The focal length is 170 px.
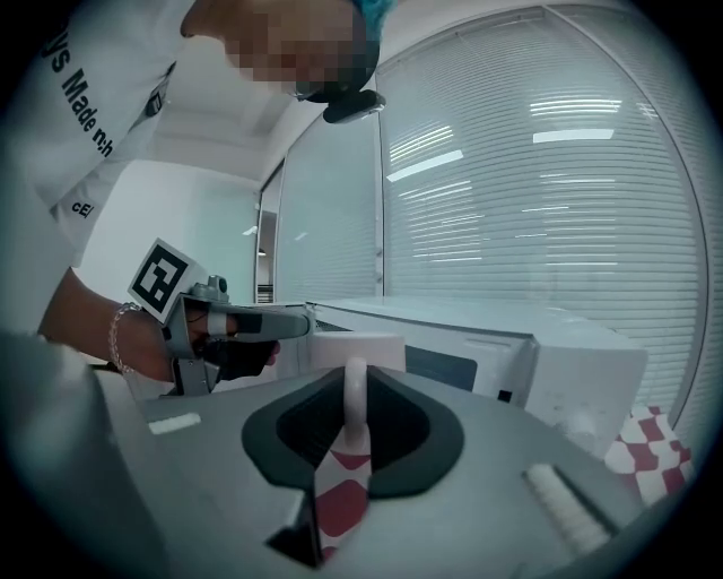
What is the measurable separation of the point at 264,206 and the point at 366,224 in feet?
7.799

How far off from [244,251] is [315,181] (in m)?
1.878

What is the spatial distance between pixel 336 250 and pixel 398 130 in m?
0.642

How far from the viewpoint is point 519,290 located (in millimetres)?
360

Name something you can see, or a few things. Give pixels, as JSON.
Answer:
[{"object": "microwave", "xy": [486, 339]}]

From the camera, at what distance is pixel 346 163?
820 millimetres

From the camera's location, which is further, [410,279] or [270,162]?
[270,162]

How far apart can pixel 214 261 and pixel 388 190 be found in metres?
2.514

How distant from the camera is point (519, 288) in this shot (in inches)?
14.16

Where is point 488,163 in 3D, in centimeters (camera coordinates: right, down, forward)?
(39.4, -38.2, 38.8)

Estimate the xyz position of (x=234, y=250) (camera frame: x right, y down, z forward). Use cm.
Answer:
(-185.0, -52.2, 212.2)

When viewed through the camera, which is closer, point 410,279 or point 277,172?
point 410,279

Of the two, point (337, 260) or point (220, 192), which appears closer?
point (337, 260)

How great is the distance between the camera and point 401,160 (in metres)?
0.592

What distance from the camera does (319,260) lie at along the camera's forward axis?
95.9cm

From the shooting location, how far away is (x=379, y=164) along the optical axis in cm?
65.4

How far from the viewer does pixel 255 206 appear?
7.462 ft

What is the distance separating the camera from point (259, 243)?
2.344 meters
